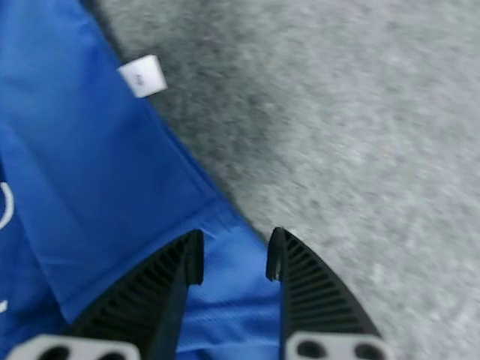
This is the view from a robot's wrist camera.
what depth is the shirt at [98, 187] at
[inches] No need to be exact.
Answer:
approx. 6 in
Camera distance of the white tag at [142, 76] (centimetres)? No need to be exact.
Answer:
approx. 16 cm
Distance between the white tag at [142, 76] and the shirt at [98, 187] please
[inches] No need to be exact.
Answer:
approx. 2 in
